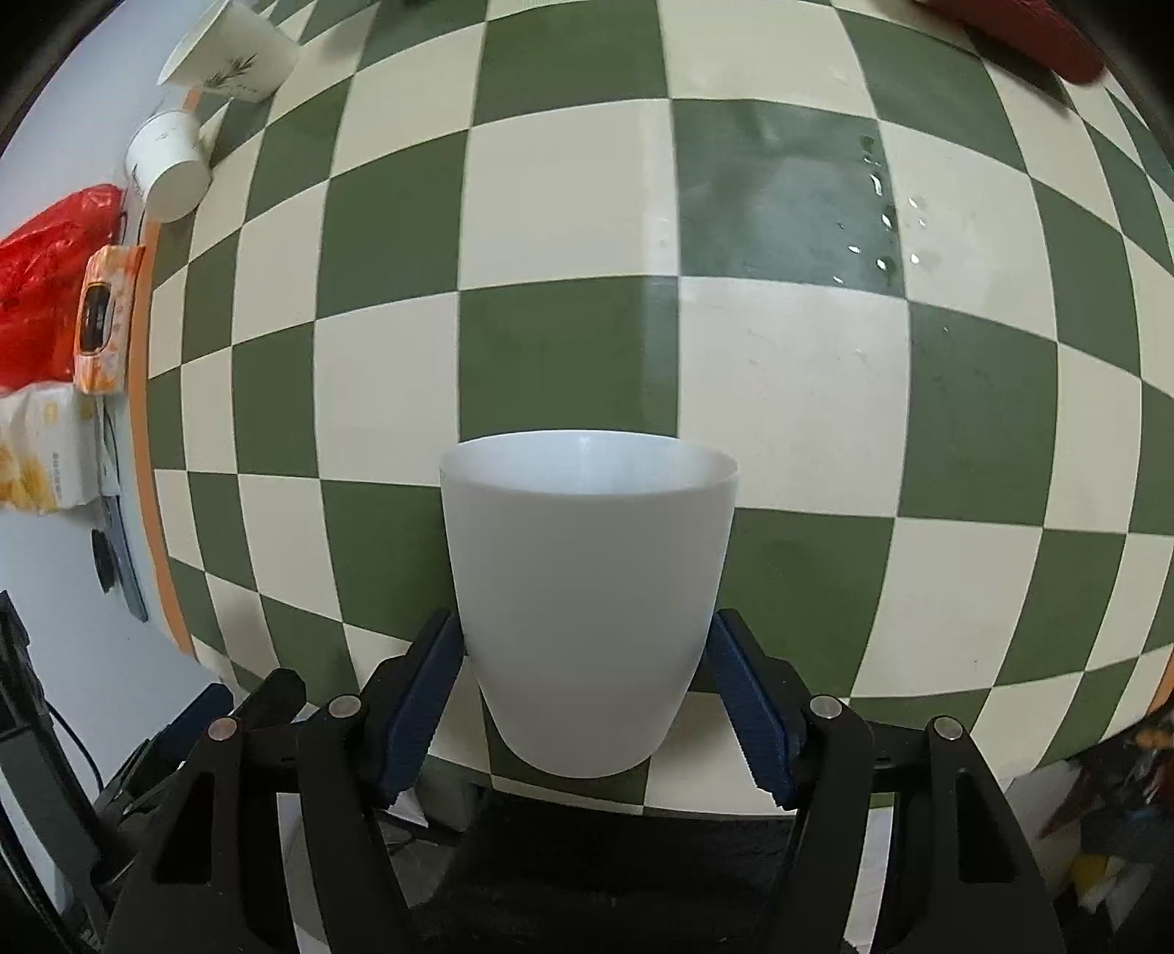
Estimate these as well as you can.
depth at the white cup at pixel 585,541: 8.0 centimetres
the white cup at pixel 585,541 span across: 6.0 centimetres
